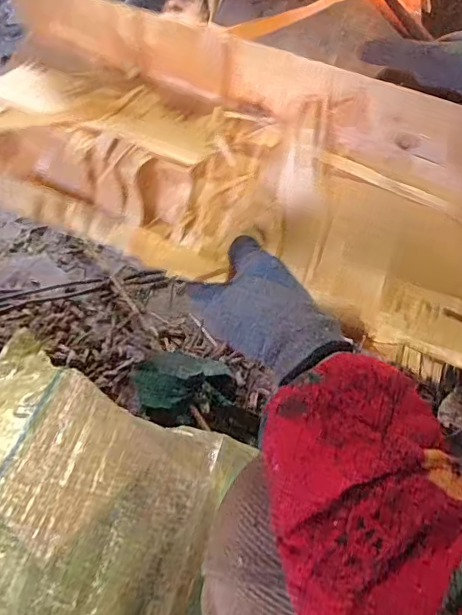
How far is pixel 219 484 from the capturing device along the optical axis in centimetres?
61.6

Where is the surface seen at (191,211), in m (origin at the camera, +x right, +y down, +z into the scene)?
(-0.034, -0.101, 0.456)

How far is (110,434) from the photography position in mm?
631

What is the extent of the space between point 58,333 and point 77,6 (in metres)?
0.616

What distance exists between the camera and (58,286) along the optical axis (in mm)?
961

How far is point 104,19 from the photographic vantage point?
16.64 inches

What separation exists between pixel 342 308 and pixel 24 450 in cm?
38.7

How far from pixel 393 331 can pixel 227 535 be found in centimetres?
19.9

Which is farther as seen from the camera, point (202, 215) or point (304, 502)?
point (202, 215)

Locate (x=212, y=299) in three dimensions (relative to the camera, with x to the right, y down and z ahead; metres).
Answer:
(-0.010, -0.017, 0.418)

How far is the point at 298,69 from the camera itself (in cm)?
39.3

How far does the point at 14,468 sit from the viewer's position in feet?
1.966

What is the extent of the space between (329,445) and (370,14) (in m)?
0.624

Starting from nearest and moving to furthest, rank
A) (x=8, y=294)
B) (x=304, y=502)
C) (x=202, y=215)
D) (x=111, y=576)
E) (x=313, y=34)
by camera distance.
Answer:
1. (x=304, y=502)
2. (x=202, y=215)
3. (x=111, y=576)
4. (x=313, y=34)
5. (x=8, y=294)

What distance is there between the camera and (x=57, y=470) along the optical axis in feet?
1.970

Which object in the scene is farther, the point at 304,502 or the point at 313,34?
the point at 313,34

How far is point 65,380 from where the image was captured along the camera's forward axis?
0.672 meters

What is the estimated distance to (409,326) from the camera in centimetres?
43.5

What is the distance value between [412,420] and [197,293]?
0.666ft

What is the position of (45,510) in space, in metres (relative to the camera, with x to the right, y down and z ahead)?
(-0.165, 0.171, 0.574)

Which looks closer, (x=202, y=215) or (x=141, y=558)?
(x=202, y=215)

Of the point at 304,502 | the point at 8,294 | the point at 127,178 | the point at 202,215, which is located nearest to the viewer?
the point at 304,502

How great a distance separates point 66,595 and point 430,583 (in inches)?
14.76
